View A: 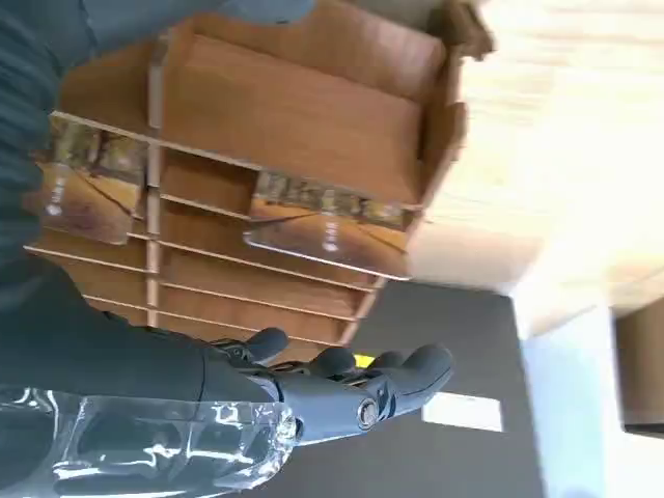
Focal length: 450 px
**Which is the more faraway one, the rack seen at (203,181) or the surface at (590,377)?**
the surface at (590,377)

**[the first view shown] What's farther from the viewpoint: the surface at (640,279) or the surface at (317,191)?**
the surface at (640,279)

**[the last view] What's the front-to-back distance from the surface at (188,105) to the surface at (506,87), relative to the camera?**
5 cm

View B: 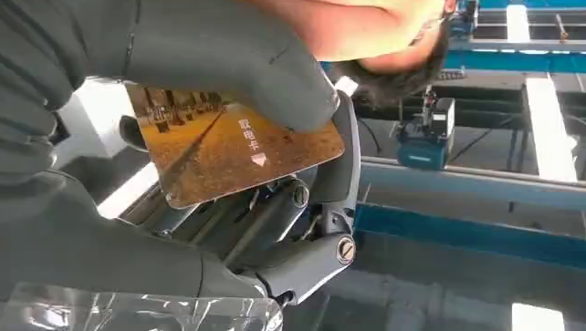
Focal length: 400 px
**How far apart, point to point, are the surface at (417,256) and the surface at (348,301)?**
48 cm

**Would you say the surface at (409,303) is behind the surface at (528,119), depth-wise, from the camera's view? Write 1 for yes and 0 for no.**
0

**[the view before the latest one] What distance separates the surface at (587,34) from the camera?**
18 cm

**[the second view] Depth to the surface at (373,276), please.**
212 cm

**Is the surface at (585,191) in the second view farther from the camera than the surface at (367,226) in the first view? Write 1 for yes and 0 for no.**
1

